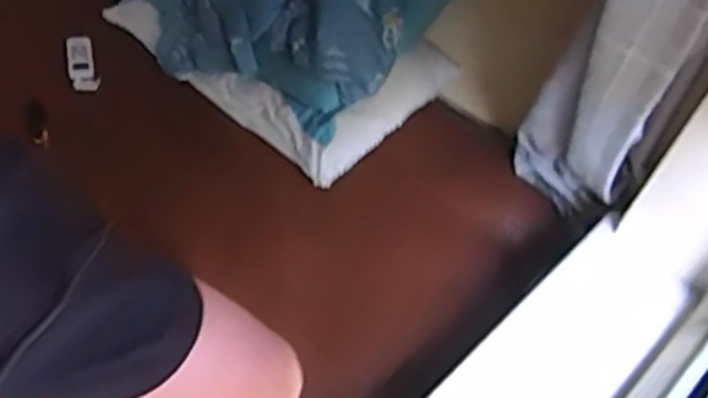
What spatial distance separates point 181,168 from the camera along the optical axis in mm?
1725

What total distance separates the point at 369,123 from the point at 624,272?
53.2 centimetres

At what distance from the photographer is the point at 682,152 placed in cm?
152.7

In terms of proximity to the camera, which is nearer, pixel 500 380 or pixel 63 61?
pixel 500 380

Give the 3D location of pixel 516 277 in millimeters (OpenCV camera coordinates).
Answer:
(304, 150, 1657)

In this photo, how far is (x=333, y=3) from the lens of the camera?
5.253ft

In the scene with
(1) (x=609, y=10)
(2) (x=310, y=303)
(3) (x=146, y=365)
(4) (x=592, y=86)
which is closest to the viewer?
(3) (x=146, y=365)

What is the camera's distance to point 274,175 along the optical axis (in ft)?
5.541

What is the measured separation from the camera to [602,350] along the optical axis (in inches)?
60.09

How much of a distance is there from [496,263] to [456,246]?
0.098 meters

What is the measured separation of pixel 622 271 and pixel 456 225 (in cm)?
37.1

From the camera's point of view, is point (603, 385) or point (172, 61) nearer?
point (603, 385)

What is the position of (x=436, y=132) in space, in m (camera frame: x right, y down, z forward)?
(0.177, -0.151, 1.859)

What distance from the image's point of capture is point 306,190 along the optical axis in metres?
1.678

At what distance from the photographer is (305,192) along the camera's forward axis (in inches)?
66.04

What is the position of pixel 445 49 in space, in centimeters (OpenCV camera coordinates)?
(20.2, -34.8, 189.8)

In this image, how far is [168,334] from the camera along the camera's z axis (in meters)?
0.558

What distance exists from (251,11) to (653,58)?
2.683 feet

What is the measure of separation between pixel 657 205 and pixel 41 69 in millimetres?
1307

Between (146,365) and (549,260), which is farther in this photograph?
(549,260)

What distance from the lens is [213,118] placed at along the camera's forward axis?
174.3 cm

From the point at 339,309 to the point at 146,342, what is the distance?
3.905 ft

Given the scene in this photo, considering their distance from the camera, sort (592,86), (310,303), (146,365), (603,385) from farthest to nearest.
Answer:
(310,303) → (603,385) → (592,86) → (146,365)
